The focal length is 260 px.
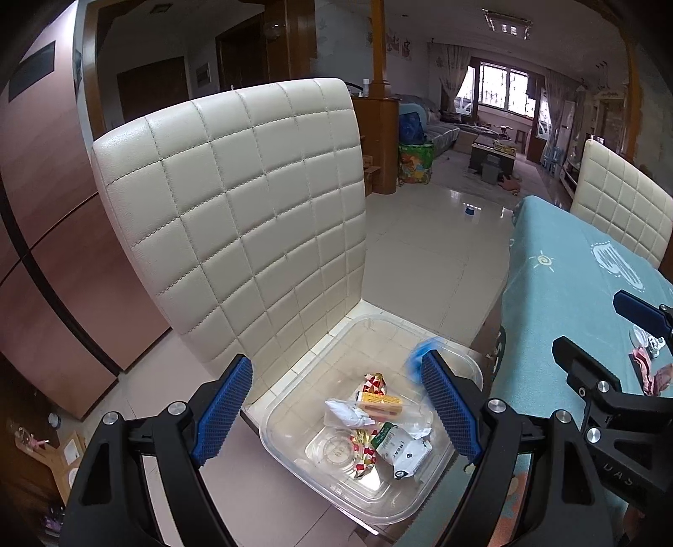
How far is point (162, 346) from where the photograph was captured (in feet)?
3.570

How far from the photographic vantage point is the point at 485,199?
2168 mm

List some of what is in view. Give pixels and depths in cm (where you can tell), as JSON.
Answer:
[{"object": "red-and-white candy wrapper", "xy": [372, 383], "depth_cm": 46.3}, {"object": "white-and-green printed sachet", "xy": [402, 457], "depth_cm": 28.0}, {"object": "white crumpled tissue", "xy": [348, 415], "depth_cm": 38.6}, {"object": "clear plastic bin", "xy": [290, 457]}, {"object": "cream quilted dining chair", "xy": [253, 210], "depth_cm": 30.9}, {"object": "yellow flat packet", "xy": [380, 402], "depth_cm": 40.8}]

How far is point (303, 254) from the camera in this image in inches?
16.24

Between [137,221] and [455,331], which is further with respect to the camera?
[455,331]

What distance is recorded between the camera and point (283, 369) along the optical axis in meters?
0.507

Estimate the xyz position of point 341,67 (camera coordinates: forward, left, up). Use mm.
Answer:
(1800, -44, 2068)

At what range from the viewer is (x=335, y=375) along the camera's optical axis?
498 mm

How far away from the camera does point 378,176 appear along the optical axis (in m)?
2.099

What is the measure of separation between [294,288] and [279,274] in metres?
0.050

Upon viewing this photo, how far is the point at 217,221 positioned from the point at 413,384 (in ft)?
1.317

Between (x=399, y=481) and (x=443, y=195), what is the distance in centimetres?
239.4

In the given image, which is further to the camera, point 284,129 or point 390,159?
point 390,159

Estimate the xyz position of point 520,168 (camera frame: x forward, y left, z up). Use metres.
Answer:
(3.253, -3.140, 2.016)

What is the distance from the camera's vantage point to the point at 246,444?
0.740 m

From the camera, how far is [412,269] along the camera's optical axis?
1441 mm

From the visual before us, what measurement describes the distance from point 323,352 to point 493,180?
3134mm

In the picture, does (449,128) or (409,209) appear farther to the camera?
(449,128)
